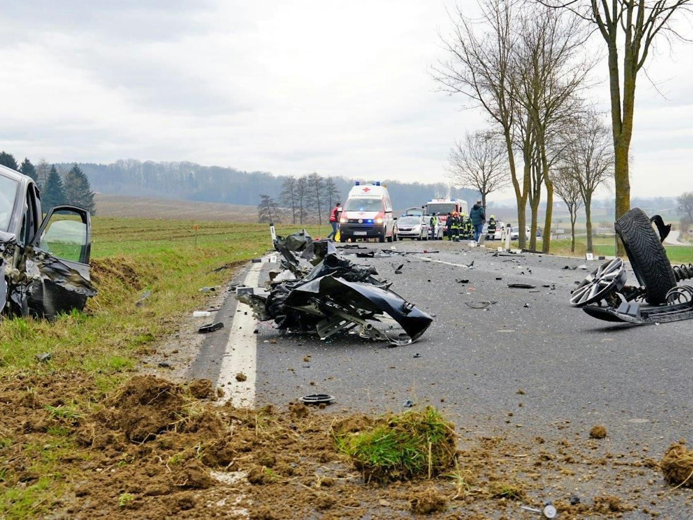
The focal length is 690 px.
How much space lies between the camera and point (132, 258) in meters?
16.2

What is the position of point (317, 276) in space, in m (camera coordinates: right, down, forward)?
(-0.29, 0.17, 6.90)

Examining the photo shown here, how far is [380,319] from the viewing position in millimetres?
6711

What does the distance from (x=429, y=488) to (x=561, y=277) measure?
401 inches

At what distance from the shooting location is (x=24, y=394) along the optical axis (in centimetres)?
402

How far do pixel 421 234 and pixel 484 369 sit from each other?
108 feet

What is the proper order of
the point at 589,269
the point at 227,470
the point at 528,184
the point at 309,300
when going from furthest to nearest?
1. the point at 528,184
2. the point at 589,269
3. the point at 309,300
4. the point at 227,470

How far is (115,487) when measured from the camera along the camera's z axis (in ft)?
9.26

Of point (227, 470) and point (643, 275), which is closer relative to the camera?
point (227, 470)

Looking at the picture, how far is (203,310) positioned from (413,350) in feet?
13.1

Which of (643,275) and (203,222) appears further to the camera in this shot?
(203,222)

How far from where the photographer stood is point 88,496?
108 inches

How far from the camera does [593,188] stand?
49.2 meters

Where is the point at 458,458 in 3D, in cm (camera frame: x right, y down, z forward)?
(50, 89, 306)

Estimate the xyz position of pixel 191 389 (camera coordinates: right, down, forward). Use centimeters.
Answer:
(-96, 81, 428)

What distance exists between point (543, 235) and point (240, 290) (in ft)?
86.9

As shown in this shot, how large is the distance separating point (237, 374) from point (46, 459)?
75.7 inches

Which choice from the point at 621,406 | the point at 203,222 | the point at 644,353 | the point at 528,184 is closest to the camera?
the point at 621,406

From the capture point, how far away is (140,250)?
20.8 meters

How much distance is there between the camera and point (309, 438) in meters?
3.48

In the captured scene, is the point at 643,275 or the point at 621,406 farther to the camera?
the point at 643,275

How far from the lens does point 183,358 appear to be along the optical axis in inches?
226

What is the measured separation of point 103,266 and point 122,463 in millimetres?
10526
